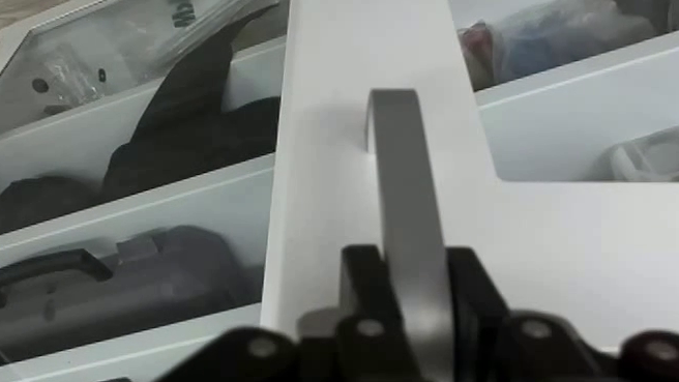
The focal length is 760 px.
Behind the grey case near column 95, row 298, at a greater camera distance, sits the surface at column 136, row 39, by 522 mm.
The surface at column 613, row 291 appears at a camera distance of 190 mm.
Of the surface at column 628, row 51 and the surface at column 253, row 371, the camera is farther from the surface at column 628, row 51.
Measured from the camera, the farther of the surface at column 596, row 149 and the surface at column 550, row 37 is the surface at column 550, row 37.
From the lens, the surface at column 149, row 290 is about 710 mm away.
